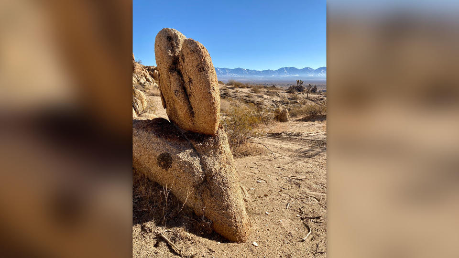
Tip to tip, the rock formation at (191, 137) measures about 2.24 m.
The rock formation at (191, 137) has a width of 0.97 m.
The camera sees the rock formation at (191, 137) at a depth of 3.15 m.
